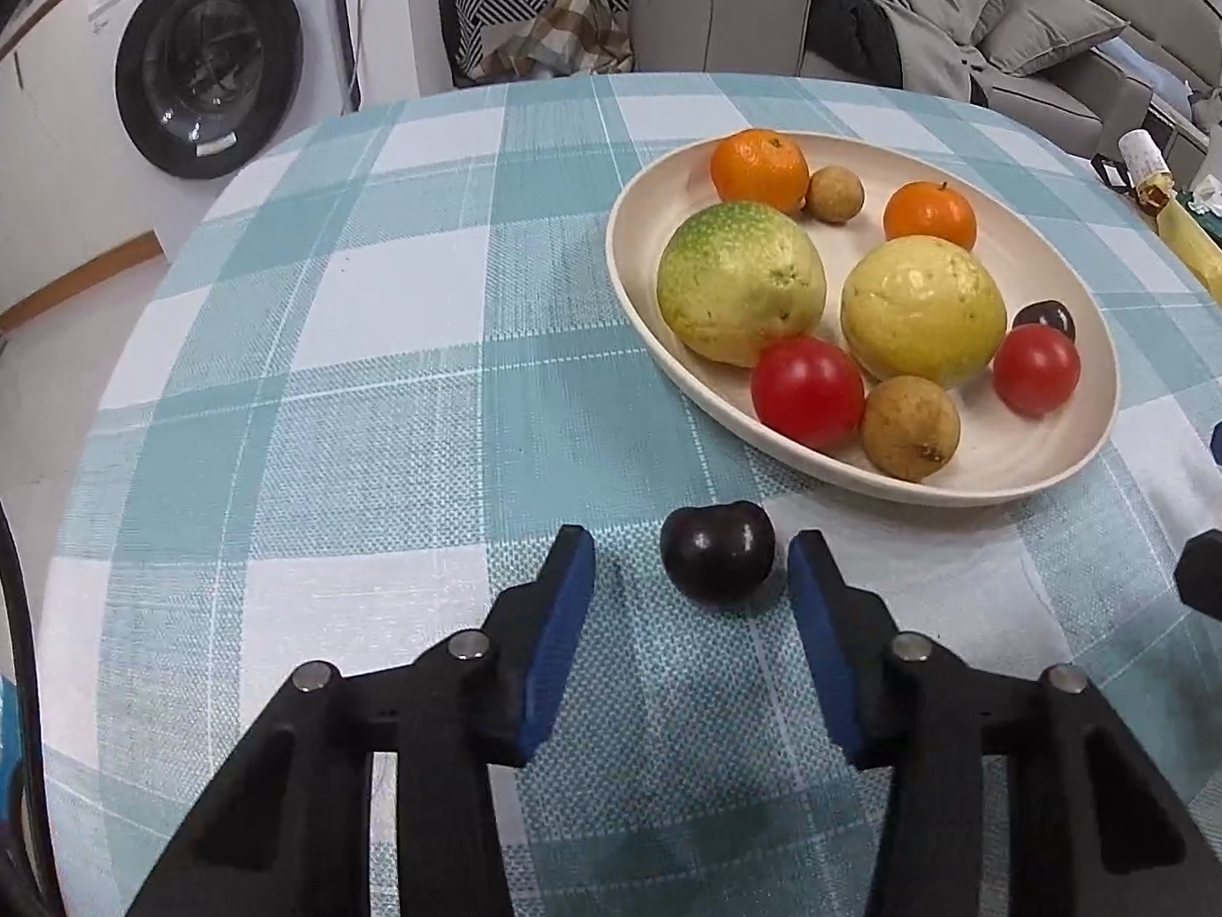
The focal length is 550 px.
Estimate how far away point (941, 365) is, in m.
0.14
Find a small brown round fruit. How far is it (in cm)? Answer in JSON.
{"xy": [908, 423], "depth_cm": 12.9}
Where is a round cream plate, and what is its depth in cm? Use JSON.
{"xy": [1006, 458], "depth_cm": 15.4}
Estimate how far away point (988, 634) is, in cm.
12.1
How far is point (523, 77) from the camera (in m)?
1.18
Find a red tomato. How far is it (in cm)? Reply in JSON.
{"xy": [805, 386], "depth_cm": 12.8}
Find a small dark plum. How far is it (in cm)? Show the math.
Location: (716, 550)
Edge pixels: (662, 561), (775, 547)
Apparent span = √((775 − 662)² + (561 − 547)²) = 114 px
True span ≈ 2.5 cm
Distance = focal length × true span / apparent span = 550 × 2.5 / 114 = 12.1 cm
